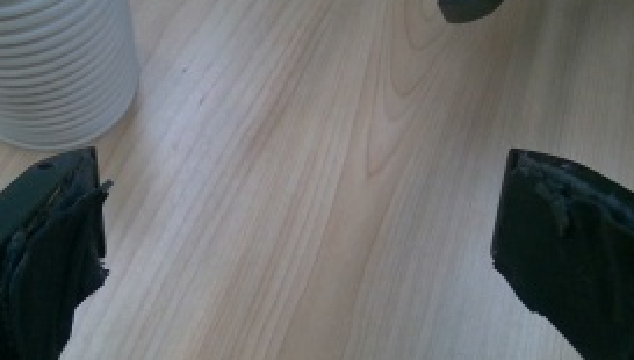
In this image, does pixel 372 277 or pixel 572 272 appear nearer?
pixel 572 272

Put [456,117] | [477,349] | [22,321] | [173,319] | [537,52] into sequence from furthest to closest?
[537,52] > [456,117] > [477,349] > [173,319] > [22,321]

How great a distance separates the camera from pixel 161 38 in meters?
0.226

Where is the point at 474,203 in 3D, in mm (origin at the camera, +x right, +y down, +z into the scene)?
(67, 10, 229)

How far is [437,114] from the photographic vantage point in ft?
0.798

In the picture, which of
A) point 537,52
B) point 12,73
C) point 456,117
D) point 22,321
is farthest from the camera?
point 537,52

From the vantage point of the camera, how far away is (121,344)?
17.2 cm

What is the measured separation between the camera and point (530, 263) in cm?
8.4

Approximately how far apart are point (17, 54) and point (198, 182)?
0.280 feet

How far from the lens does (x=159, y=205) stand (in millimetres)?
195

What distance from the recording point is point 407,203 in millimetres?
221

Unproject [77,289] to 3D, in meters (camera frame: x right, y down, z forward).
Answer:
(-0.041, 0.019, 0.081)

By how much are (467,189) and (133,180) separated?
143 millimetres

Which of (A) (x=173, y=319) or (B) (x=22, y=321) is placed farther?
(A) (x=173, y=319)

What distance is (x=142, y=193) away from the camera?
19.5 cm

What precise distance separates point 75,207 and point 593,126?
0.827ft

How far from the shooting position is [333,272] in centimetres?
20.1

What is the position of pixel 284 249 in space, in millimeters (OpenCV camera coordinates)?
(-13, 28, 200)

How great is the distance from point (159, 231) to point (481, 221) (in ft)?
0.443

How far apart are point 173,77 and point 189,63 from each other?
0.011 metres

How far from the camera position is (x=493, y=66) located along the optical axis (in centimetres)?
26.3

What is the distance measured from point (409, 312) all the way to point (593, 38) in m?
0.188

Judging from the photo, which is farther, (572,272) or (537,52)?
(537,52)
